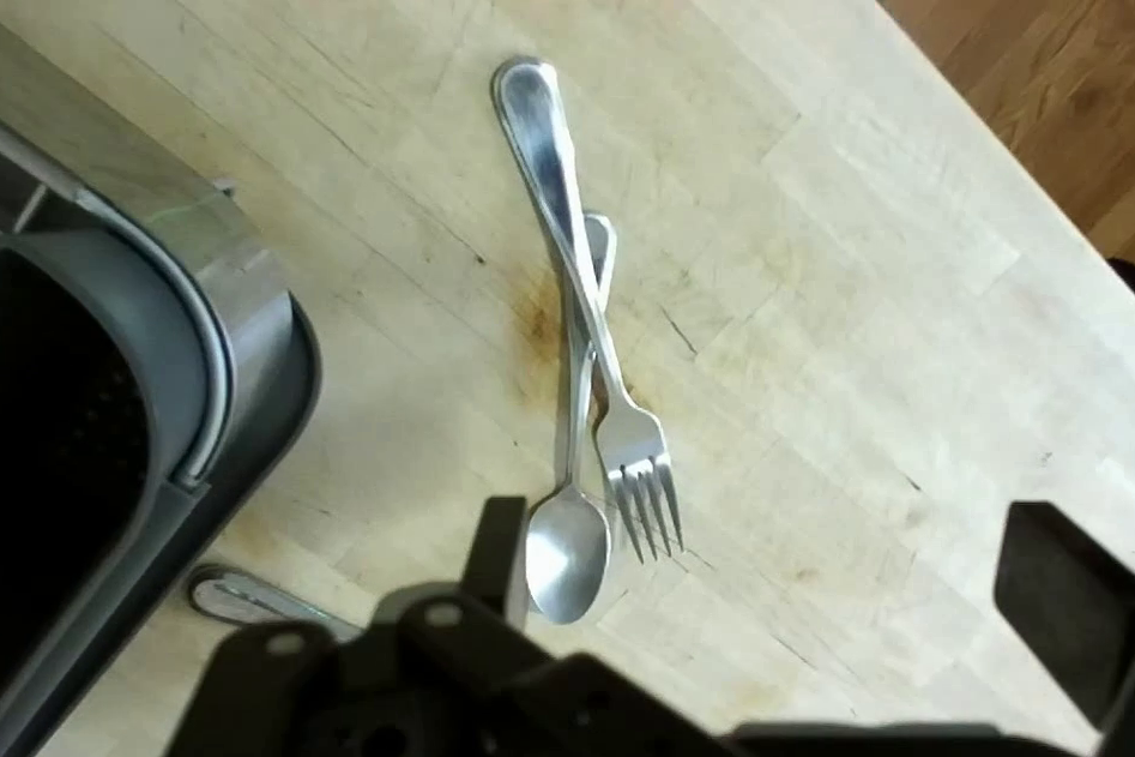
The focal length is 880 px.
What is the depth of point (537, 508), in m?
0.36
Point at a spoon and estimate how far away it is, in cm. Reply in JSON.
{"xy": [568, 526], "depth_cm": 36.4}
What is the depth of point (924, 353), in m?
0.35
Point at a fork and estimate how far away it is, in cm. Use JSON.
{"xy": [525, 91], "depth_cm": 30.8}
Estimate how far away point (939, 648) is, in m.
0.41
